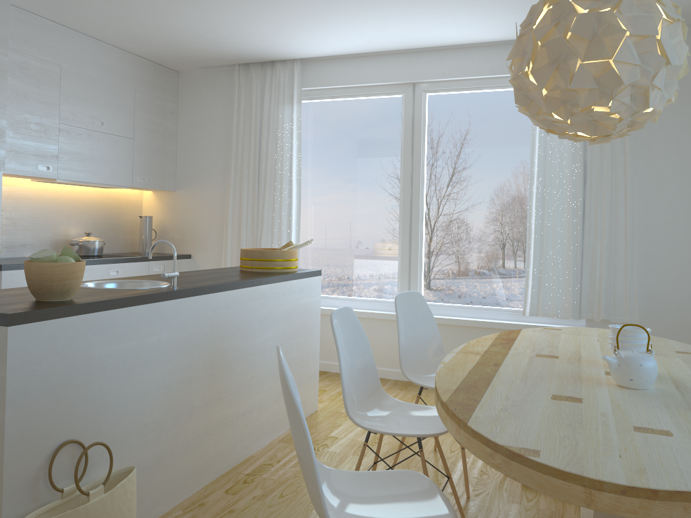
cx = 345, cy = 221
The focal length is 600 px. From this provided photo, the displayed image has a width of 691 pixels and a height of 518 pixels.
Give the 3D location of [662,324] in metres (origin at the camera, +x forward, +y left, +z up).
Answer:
(4.22, -2.24, -0.73)

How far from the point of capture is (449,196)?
488 centimetres

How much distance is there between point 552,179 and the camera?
443 centimetres

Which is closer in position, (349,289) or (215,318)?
(215,318)

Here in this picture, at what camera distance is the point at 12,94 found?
161 inches

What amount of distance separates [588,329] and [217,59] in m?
3.79

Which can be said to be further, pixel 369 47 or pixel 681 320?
pixel 369 47

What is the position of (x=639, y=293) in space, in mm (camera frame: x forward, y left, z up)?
(4279, -2106, -514)

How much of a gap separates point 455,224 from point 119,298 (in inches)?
124

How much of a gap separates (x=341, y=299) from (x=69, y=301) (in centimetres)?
322

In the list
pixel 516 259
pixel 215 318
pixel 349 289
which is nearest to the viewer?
pixel 215 318

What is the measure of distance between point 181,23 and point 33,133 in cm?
132

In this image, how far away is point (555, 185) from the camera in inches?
174

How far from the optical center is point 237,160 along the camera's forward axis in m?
5.45

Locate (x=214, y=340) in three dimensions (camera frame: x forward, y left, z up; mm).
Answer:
(2879, 629, -574)

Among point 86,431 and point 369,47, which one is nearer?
point 86,431

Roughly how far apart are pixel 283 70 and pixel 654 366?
4.09 meters

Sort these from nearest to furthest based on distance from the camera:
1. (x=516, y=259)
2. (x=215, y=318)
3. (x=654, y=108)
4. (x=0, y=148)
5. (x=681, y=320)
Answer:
1. (x=654, y=108)
2. (x=215, y=318)
3. (x=0, y=148)
4. (x=681, y=320)
5. (x=516, y=259)

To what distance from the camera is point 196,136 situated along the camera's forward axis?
224 inches

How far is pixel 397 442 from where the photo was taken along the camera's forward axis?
11.4 feet

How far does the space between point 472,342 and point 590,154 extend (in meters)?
2.25

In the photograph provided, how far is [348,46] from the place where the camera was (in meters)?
4.83

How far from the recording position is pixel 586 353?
8.43 feet
